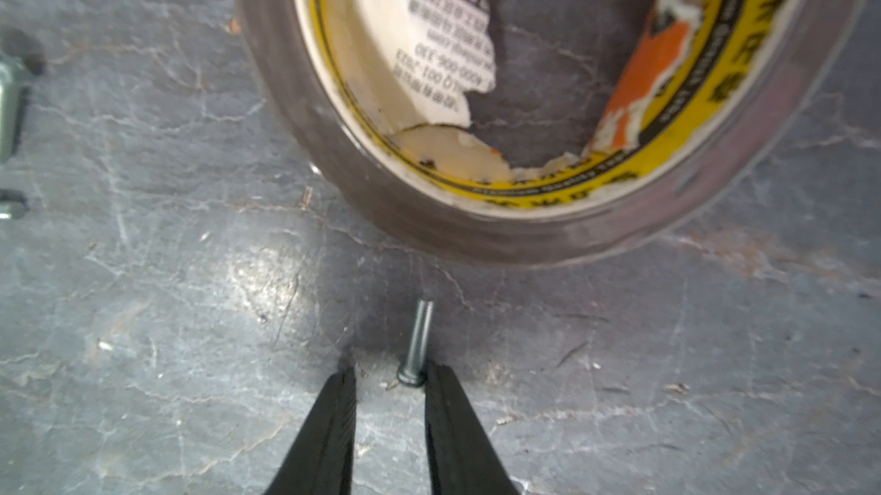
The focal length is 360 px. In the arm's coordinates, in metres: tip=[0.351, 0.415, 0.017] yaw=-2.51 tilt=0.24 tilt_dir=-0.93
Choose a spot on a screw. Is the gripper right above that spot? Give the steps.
Screw: at (410, 371)
Where the gripper would land: (393, 387)
Gap right in the picture ≈ 0.005 m
Gap up in the picture ≈ 0.005 m
Picture right, in the arm's axes = (cos(yaw), sin(yaw)) = (cos(-2.51), sin(-2.51)) = (-0.807, -0.590)
Picture up, in the arm's axes = (-sin(yaw), cos(yaw)) = (0.590, -0.807)
Move = gap right * picture right + gap up * picture up = 0.005 * (-0.807, -0.590) + 0.005 * (0.590, -0.807) = (-0.001, -0.007) m
Target = tip + move = (0.351, 0.415) + (-0.001, -0.007) = (0.350, 0.408) m
Distance to move = sqrt((-0.001)^2 + (-0.007)^2) = 0.007 m
Lined up (within 0.02 m)? 0.007 < 0.02, so yes
